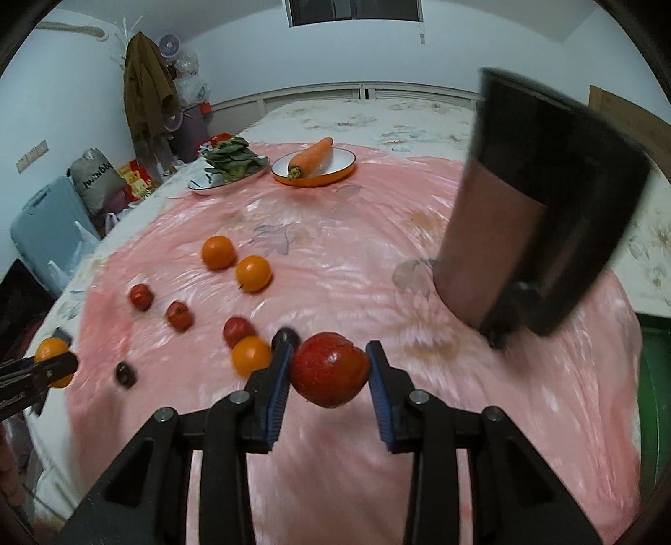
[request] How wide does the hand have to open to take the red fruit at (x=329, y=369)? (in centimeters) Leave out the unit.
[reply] 3.1
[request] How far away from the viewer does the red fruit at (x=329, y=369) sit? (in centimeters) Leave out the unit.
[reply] 9.5
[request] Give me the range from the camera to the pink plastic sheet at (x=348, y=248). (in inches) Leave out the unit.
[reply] 12.2
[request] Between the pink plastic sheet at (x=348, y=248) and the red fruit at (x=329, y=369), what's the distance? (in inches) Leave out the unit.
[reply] 9.0
